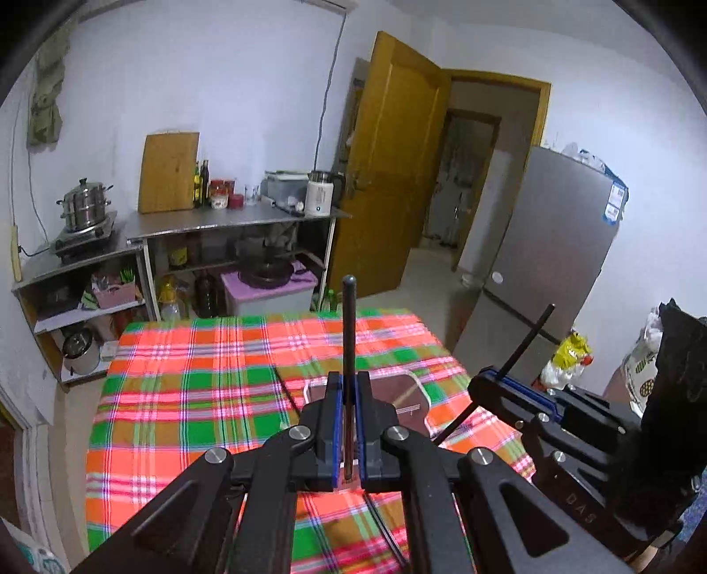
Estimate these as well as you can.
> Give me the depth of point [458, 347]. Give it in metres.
1.4m
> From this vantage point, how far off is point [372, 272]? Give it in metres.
2.1m
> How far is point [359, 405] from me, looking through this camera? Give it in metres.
0.1m
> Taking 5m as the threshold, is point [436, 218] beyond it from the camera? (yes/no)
No
